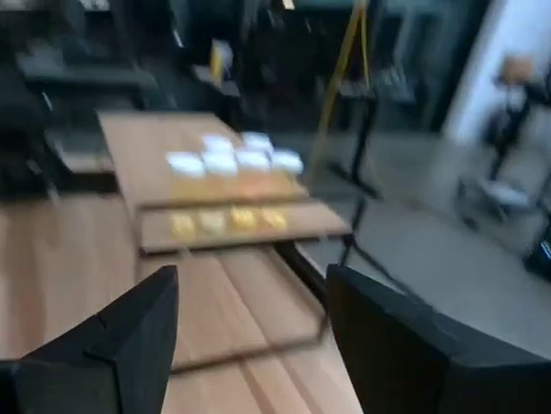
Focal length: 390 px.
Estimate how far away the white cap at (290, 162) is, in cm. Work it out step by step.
True size ≈ 2.7 cm
Endpoints: (271, 159), (303, 164)
Size in pixels = √((303 − 271)² + (164 − 159)²) = 32 px
Distance = focal length × true size / size in pixels = 390 × 2.7 / 32 = 32.9 cm
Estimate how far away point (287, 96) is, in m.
2.373
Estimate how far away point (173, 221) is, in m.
0.298
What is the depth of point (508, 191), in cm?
304.8
